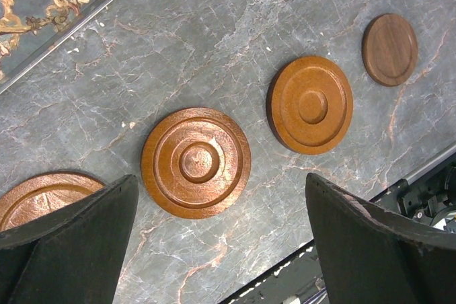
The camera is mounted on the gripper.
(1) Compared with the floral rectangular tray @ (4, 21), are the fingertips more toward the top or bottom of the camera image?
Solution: The fingertips are nearer the bottom of the camera image than the floral rectangular tray @ (4, 21).
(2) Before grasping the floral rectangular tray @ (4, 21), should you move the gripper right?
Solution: no
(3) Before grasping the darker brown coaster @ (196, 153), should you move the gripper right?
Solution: no
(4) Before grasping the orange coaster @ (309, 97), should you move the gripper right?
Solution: yes
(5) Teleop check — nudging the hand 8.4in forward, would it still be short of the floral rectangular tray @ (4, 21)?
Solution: no
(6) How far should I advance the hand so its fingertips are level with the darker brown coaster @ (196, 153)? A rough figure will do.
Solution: 4in in the pointing direction.
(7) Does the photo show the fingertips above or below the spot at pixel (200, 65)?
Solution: The fingertips appear below the spot at pixel (200, 65) in the photo.
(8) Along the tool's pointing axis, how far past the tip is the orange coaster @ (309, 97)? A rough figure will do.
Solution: The orange coaster @ (309, 97) is 6in ahead.
